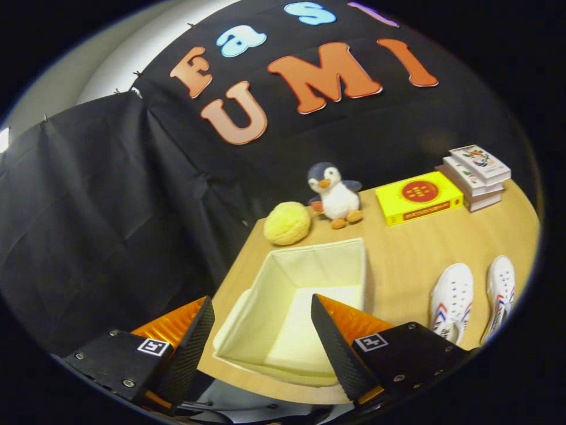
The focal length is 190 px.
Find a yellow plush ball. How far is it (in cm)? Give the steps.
Position in the image: (287, 223)
Endpoints: (263, 223), (312, 223)
Span in the image = 312 - 263 = 49 px
Actual span ≈ 15.9 cm
Depth = focal length * actual span / span in the image = 190 * 15.9 / 49 = 61.7 cm
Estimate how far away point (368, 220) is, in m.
0.527
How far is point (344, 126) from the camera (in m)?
0.610
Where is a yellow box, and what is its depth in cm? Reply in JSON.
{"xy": [418, 198], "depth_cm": 41.4}
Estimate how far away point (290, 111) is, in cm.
65.0
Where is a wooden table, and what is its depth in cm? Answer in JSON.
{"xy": [406, 253], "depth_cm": 35.6}
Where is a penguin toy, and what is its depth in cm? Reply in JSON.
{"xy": [336, 195], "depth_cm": 54.9}
